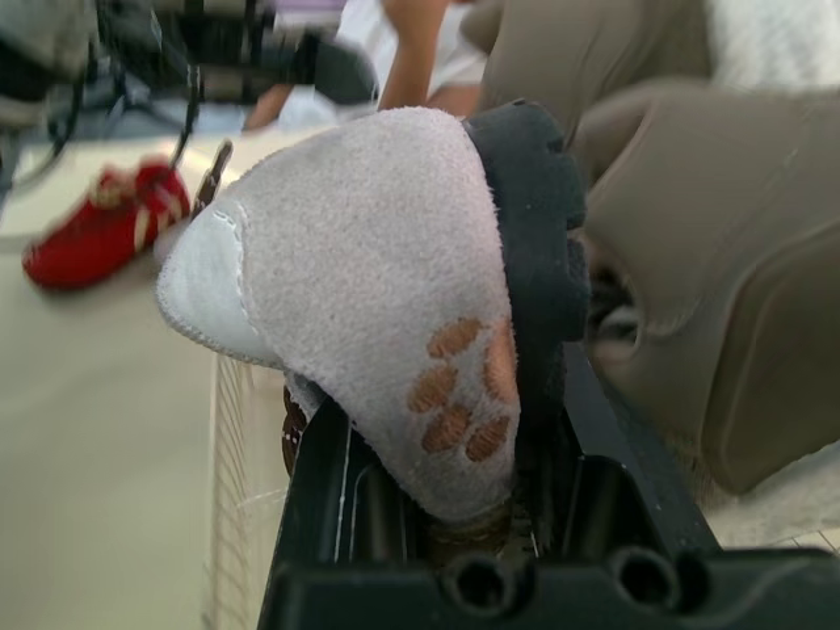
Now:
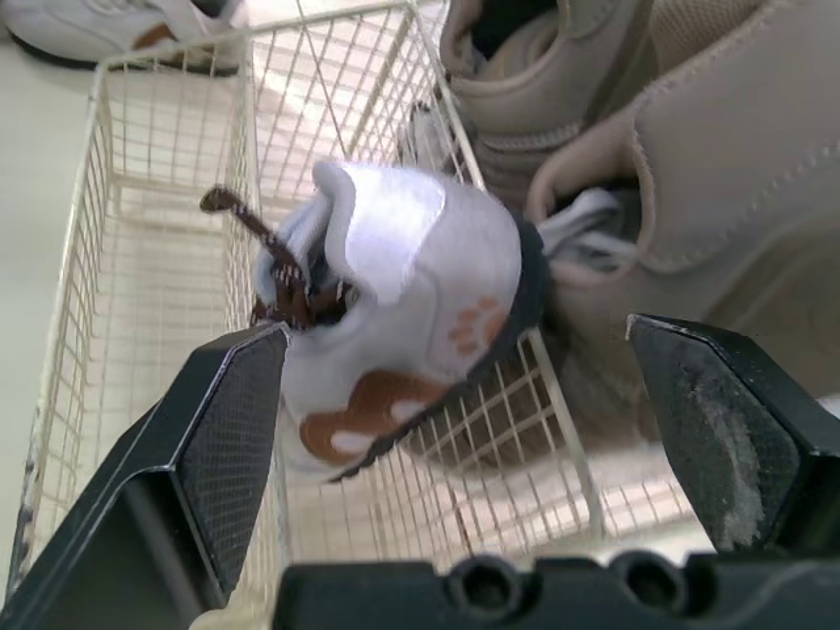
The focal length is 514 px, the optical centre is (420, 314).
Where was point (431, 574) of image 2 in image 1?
on the gripper
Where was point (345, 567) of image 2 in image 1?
on the gripper
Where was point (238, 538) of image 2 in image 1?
on the gripper
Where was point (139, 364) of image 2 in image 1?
hidden
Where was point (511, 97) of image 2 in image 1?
hidden
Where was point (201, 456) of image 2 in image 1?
on the gripper
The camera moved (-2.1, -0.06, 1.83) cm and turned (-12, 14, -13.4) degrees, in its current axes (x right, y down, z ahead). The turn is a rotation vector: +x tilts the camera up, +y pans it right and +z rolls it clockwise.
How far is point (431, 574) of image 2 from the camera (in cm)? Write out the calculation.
Match in image 1: it moves with the camera, so can't triangulate
Depth: about 4.9 cm
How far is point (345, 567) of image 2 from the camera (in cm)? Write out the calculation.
Match in image 1: it moves with the camera, so can't triangulate
Depth: about 4.9 cm
